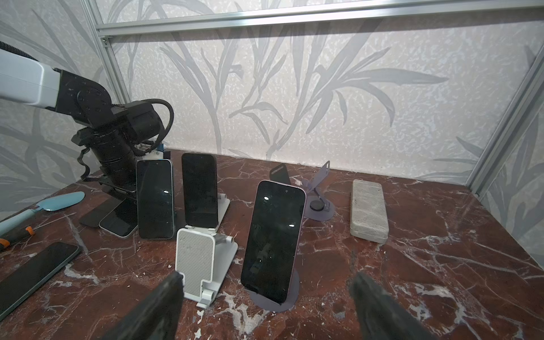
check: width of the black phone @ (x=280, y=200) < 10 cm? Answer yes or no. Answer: yes
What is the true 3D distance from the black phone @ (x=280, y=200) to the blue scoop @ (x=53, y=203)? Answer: 60.2 cm
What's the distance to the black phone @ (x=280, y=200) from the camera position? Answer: 26.1 cm
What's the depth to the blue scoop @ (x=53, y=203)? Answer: 48.3 cm
